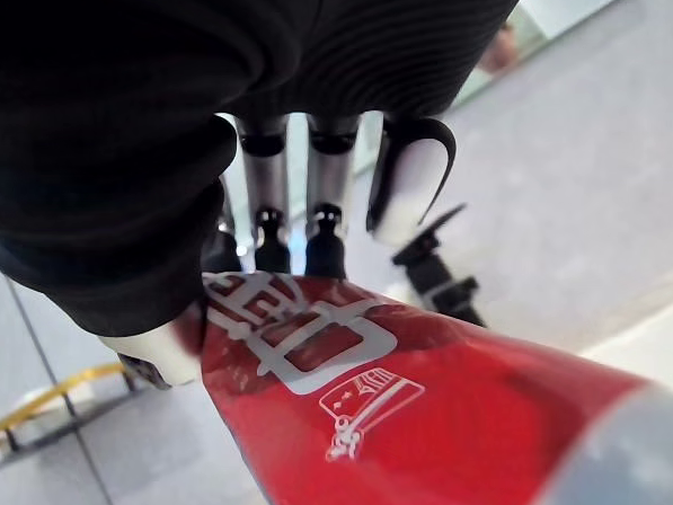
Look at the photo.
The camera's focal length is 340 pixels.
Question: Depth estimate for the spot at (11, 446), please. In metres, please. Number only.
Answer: 0.486

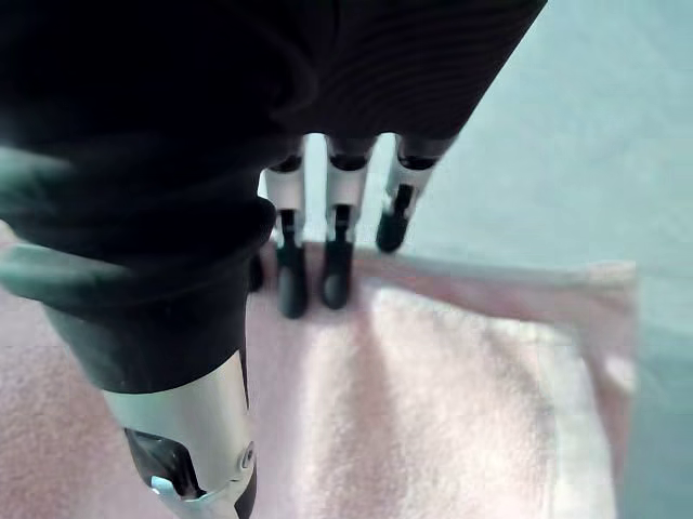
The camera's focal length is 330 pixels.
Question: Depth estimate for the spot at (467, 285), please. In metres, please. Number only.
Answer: 0.181

